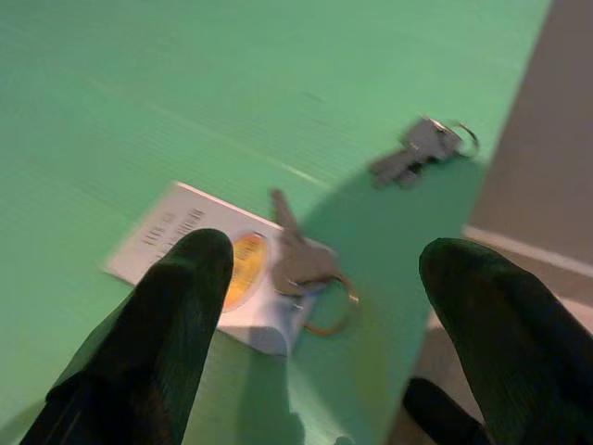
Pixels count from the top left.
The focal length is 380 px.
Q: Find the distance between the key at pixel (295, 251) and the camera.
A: The key at pixel (295, 251) sits about 14.8 centimeters away.
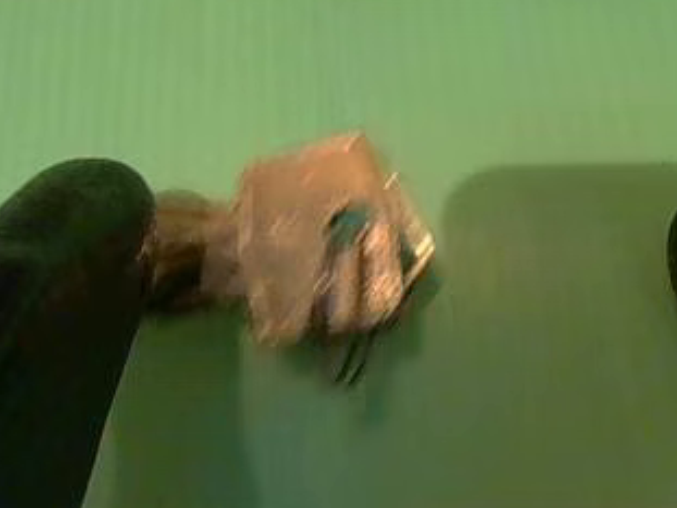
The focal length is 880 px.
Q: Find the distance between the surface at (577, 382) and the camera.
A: The surface at (577, 382) sits about 10.5 centimeters away.
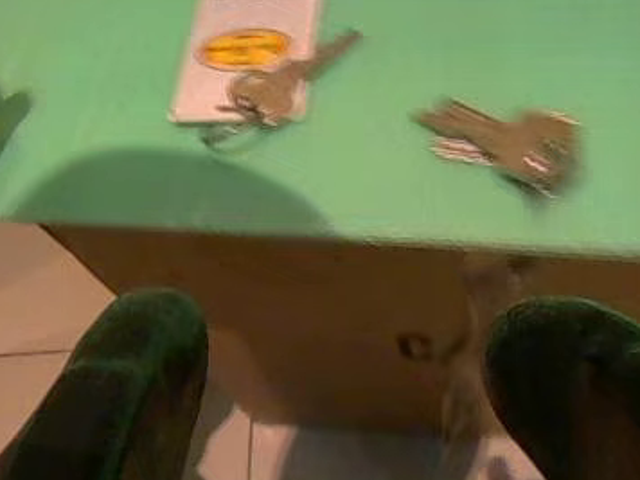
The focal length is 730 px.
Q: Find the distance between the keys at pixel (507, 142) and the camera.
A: The keys at pixel (507, 142) sits about 21.5 centimeters away.
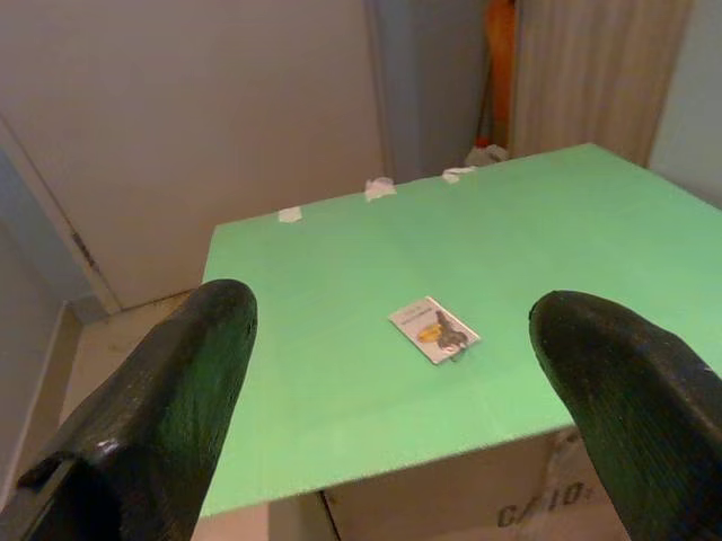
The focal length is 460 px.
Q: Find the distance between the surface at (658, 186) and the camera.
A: The surface at (658, 186) sits about 58.8 centimeters away.
